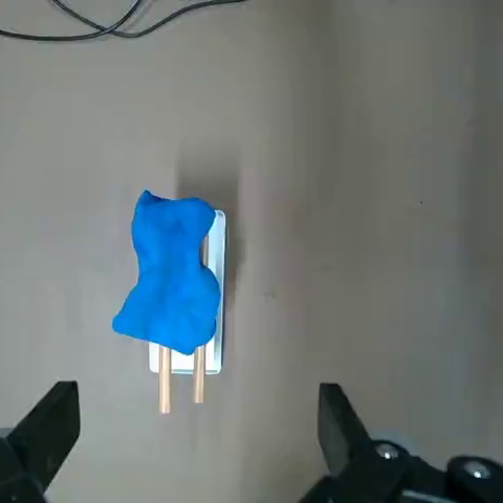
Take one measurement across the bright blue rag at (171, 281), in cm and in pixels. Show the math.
True size ≈ 15.7 cm
Edges: (160, 343), (188, 198)
Apparent size = √((188 − 160)² + (343 − 198)²) = 148 px
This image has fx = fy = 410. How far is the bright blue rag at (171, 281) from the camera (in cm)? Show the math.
Distance from the camera = focal length × true size ÷ apparent size = 410 × 15.7 ÷ 148 = 43.5 cm
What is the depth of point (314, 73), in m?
0.566
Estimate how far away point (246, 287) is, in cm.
59.0
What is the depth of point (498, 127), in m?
0.572
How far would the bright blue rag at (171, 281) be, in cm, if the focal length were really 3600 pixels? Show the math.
Distance from the camera = focal length × true size ÷ apparent size = 3600 × 15.7 ÷ 148 = 381.9 cm
